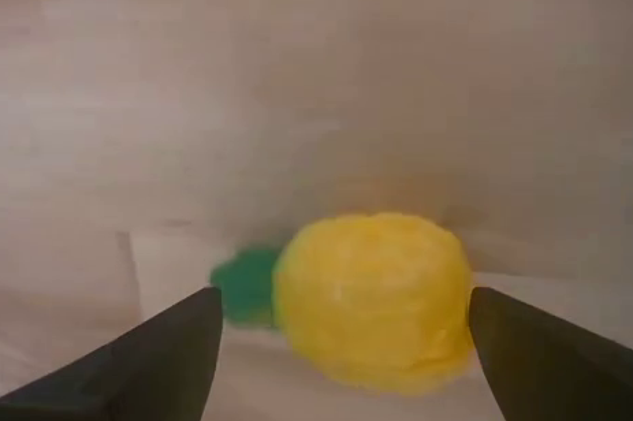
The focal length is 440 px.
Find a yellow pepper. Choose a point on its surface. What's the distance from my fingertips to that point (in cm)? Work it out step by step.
Where the fingertips would meet: at (353, 300), depth ≈ 10.9 cm
Yellow pepper: at (371, 301), depth ≈ 12.0 cm
Forward = object depth − fingertip depth = 12.0 − 10.9 = 1.1 cm
Right of the fingertips ≈ 0.6 cm
Down from the fingertips ≈ 0.2 cm
Total distance = √(forward² + right² + down²) = √(1.1² + 0.6² + 0.2²) = 1.3 cm
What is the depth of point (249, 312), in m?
0.155
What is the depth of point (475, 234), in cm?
13.8
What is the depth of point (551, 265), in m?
0.138
